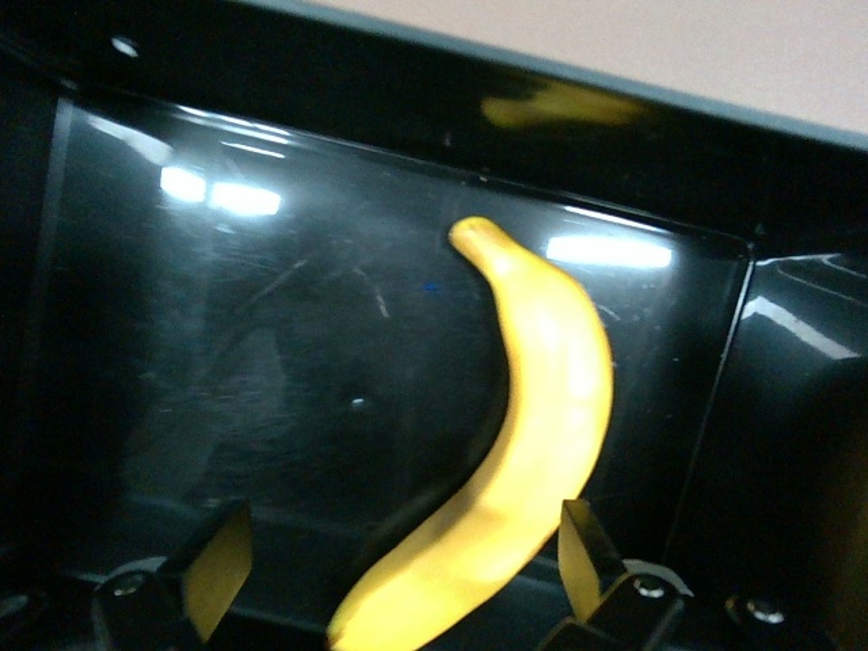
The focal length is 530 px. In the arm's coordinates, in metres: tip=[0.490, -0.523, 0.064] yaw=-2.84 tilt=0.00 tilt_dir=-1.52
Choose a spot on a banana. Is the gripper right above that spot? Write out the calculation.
Banana: pixel (543, 407)
Where the gripper would land: (415, 459)
Error right in the picture ≈ 0.048 m
Error up in the picture ≈ 0.031 m
Picture right, in the arm's axes = (cos(yaw), sin(yaw)) = (cos(-2.84), sin(-2.84)) = (-0.955, -0.297)
Picture up, in the arm's axes = (-sin(yaw), cos(yaw)) = (0.297, -0.955)
Move = error right · picture right + error up · picture up = 0.048 · (-0.955, -0.297) + 0.031 · (0.297, -0.955) = (-0.037, -0.044) m
Goal = tip + move = (0.490, -0.523) + (-0.037, -0.044) = (0.453, -0.567) m
Length of the move = √((-0.037)² + (-0.044)²) = 0.057 m
Lined up (within 0.02 m)? 0.057 ≥ 0.02, so no
